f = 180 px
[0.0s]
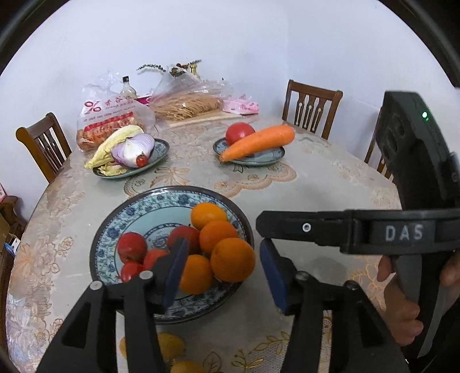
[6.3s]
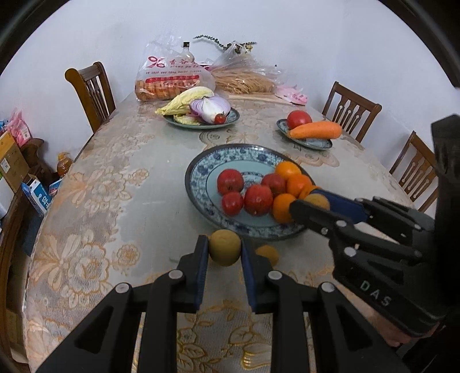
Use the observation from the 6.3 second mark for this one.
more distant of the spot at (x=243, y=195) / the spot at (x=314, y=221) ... spot at (x=243, y=195)
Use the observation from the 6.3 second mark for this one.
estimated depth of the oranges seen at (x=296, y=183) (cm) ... 19.4
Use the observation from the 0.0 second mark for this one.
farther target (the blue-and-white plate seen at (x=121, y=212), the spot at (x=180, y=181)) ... spot at (x=180, y=181)
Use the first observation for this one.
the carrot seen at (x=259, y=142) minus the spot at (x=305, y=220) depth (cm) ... 20.8
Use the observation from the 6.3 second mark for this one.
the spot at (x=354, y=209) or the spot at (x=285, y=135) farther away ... spot at (x=285, y=135)
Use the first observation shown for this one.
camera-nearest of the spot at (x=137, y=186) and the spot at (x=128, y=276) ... spot at (x=128, y=276)
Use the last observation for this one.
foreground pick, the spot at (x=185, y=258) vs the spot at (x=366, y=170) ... spot at (x=185, y=258)
